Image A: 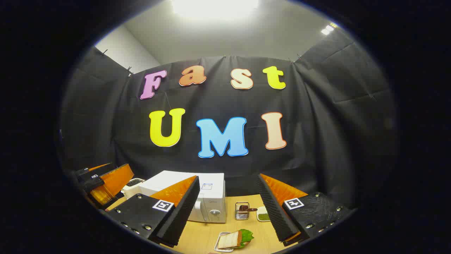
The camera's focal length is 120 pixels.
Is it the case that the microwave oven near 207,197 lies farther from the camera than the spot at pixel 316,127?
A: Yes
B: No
B
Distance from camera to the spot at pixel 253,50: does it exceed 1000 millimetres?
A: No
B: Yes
B
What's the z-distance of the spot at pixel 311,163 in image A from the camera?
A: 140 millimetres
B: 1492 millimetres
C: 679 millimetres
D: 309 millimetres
C
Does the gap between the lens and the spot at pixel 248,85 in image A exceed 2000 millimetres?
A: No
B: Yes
A
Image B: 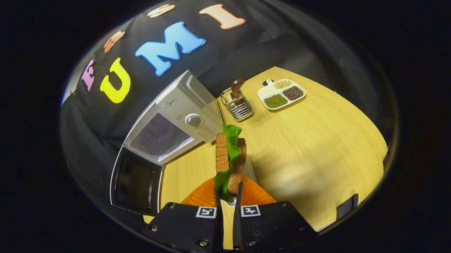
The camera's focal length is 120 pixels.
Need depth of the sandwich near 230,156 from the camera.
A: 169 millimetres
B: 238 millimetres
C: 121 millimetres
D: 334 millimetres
C
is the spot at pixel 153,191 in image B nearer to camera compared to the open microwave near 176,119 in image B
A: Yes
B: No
B
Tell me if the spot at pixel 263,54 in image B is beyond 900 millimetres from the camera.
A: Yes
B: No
B
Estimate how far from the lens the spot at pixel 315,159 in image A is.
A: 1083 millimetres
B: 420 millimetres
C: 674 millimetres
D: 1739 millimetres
C
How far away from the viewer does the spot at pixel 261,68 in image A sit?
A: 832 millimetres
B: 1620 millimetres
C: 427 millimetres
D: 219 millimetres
A
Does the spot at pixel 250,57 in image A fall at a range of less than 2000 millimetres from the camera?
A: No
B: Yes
B
